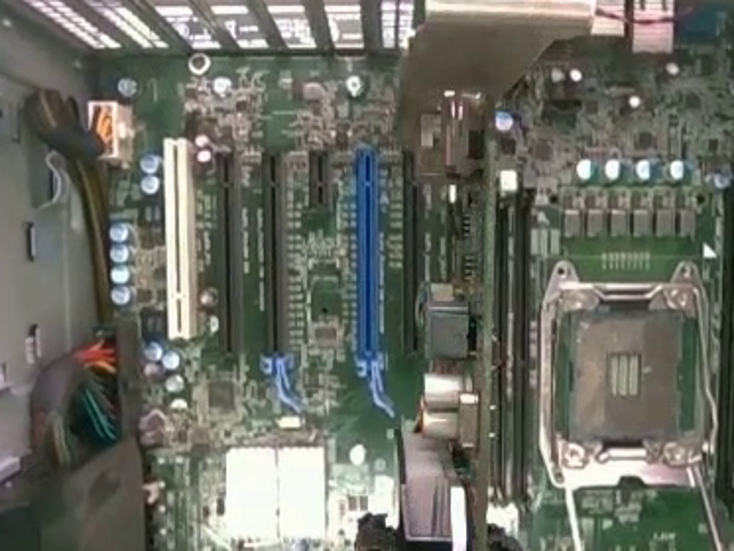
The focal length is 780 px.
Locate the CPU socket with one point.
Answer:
(624, 370)

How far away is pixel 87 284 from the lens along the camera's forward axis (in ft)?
1.125

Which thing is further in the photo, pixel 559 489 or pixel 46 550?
pixel 559 489

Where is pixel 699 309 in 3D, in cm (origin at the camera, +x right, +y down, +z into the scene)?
(14.9, 1.5, 34.1)

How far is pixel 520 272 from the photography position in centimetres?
34.4

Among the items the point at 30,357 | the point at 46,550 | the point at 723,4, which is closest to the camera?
the point at 46,550

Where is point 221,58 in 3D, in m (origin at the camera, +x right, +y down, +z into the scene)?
(-0.064, -0.096, 0.349)

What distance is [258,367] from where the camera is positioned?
13.80 inches

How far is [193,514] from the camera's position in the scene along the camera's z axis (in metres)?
0.354

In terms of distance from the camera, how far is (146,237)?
34.9cm

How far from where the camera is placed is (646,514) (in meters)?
0.347

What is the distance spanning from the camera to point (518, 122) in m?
0.343

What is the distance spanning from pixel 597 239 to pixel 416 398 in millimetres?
108

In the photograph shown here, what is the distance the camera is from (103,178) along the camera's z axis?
1.131 ft

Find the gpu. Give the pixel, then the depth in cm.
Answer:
(435, 479), 14.1 cm

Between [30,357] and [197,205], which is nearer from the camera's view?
[30,357]

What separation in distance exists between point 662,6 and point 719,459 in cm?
20.0

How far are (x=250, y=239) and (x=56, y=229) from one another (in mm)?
80

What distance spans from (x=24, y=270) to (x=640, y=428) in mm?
266
